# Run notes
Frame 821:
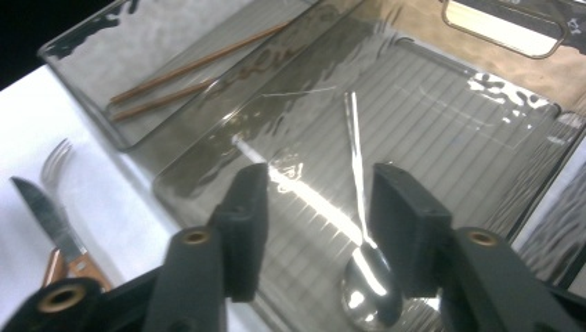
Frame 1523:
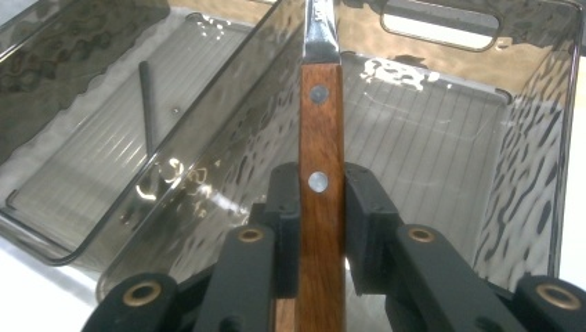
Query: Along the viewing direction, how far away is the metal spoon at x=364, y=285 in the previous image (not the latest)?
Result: 19.0 cm, roughly.
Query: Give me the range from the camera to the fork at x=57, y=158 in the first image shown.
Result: Depth: 27.9 cm.
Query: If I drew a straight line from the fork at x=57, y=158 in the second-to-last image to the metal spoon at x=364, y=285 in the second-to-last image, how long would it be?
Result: Straight line: 29.2 cm.
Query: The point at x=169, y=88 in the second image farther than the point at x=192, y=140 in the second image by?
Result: 10.8 cm farther.
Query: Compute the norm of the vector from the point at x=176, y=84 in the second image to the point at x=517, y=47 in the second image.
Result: My estimate is 27.8 cm.
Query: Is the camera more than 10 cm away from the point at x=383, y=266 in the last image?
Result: no
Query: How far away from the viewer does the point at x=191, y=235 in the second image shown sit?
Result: Depth: 16.4 cm.
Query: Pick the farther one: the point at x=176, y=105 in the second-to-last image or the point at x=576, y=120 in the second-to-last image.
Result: the point at x=176, y=105 in the second-to-last image
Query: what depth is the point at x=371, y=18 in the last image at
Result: Its depth is about 24.7 cm.
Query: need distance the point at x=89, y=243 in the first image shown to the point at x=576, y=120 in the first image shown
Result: Around 38.6 cm, point to point.
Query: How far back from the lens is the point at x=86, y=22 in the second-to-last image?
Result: That's 25.1 cm.
